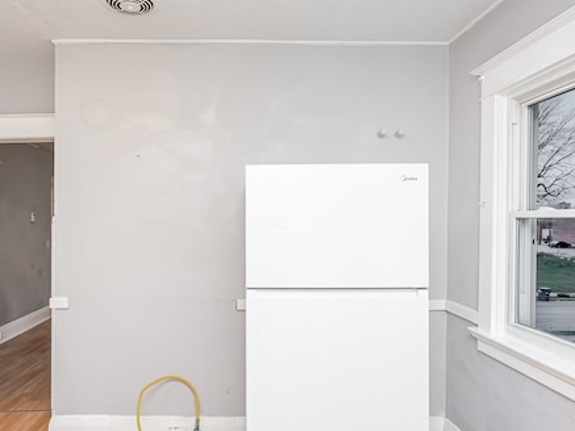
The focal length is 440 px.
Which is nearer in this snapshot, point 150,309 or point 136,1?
point 136,1

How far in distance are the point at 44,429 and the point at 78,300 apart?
3.18 ft

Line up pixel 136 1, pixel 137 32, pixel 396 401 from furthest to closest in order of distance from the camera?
pixel 137 32 > pixel 136 1 > pixel 396 401

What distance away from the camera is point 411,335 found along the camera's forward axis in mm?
1775

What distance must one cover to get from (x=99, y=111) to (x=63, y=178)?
1.45 ft

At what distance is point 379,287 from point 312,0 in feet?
4.48

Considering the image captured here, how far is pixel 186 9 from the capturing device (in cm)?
220

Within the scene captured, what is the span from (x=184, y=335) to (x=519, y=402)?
1734mm

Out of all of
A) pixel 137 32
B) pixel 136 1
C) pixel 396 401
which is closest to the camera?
pixel 396 401

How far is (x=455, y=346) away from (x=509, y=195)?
0.92 m

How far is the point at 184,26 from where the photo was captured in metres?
2.40

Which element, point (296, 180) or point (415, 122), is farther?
point (415, 122)

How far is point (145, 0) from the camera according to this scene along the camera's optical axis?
2077 mm

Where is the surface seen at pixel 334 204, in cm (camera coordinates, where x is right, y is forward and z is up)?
(19, 179, 4)

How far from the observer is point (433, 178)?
2.67 metres

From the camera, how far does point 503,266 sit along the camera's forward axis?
2144 millimetres

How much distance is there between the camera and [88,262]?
2.55 meters

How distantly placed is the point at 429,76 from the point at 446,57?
149 millimetres

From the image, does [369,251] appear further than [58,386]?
No

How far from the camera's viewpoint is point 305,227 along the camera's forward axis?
5.86 ft

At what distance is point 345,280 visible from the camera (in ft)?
5.86

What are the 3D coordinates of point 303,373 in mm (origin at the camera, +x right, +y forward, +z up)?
(62, 1752, -636)

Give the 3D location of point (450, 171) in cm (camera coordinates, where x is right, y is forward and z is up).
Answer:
(95, 263, 25)
